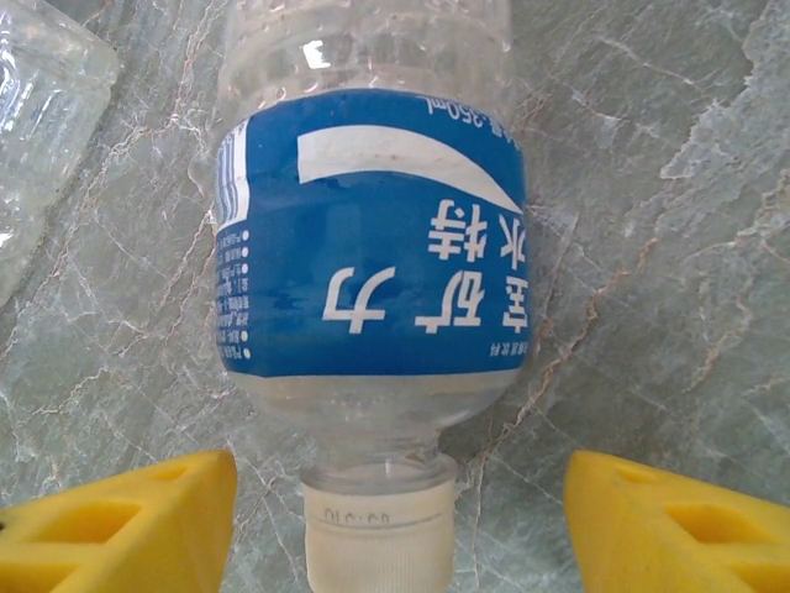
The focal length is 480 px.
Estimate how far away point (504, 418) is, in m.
0.122
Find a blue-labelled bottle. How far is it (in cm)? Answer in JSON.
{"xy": [374, 289], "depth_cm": 7.2}
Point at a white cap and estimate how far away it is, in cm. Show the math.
Location: (388, 542)
Endpoints: (306, 540), (453, 536)
Span in the image = sqrt((453 - 306)**2 + (540 - 536)**2) = 147 px
Actual span ~ 2.8 cm
Distance from the camera = focal length * actual span / span in the image = 480 * 2.8 / 147 = 9.1 cm
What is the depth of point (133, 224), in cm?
18.3
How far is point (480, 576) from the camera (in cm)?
12.1
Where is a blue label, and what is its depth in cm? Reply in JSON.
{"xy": [372, 237], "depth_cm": 7.3}
